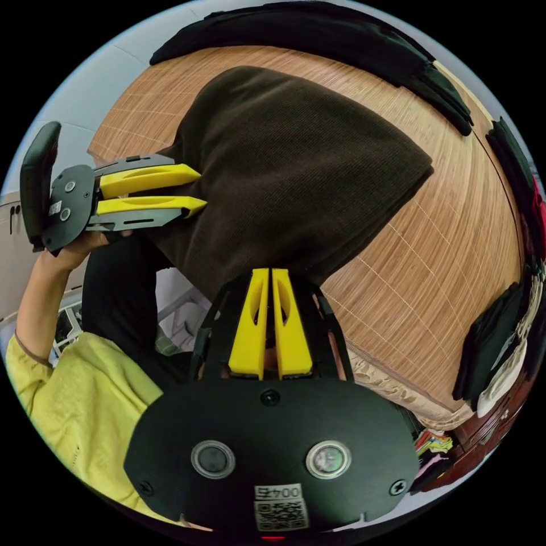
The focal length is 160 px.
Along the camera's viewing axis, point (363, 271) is 20.7 cm out.
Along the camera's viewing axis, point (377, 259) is 20.1 cm out.
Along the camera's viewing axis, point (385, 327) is 21.4 cm out.
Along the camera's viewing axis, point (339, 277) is 21.3 cm out.
